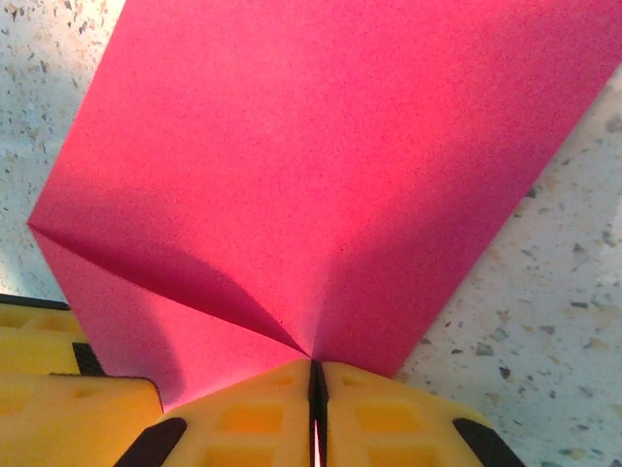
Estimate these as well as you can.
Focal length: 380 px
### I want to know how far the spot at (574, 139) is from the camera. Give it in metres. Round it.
0.06 metres

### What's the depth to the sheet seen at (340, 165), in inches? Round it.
3 inches

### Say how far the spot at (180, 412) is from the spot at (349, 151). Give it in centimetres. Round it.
6 centimetres

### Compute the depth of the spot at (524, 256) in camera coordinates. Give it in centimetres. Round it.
7 centimetres

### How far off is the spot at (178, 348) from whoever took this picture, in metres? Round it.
0.11 metres

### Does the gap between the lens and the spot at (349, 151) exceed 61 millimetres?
Yes

